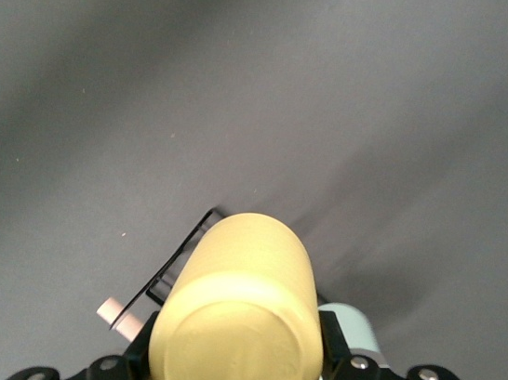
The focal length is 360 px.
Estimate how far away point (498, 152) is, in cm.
39.4
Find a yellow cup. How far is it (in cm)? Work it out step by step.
Position in the image: (235, 341)
Endpoints: (157, 320), (318, 320)
Apparent size = 318 - 157 = 161 px
Actual size ≈ 5.4 cm
Depth = focal length × actual size / apparent size = 360 × 5.4 / 161 = 12.1 cm
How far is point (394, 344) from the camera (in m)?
0.43
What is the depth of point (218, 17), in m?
0.39
